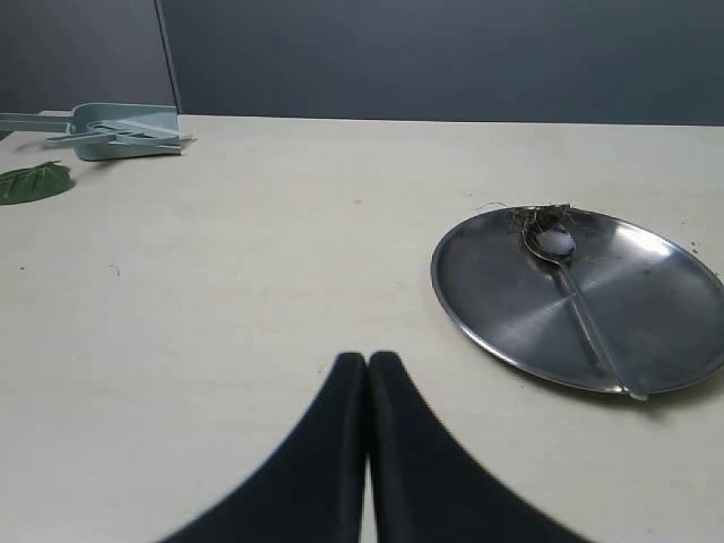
**Question:** farther from camera: the surface at 40,101 or the surface at 571,46?
**Answer:** the surface at 40,101

**Question:** farther from camera: the surface at 201,440 or the surface at 306,434?
**Answer:** the surface at 201,440

**Question:** farther from camera: the surface at 75,322 or the surface at 112,147?
**Answer:** the surface at 112,147

**Question:** How far off is the surface at 628,319 from whoever took this picture in metres?
**Answer:** about 0.379 metres

**Question:** Could you tell me how far apart the surface at 628,319 and the surface at 306,434 really are in metres?
**Answer:** about 0.352 metres

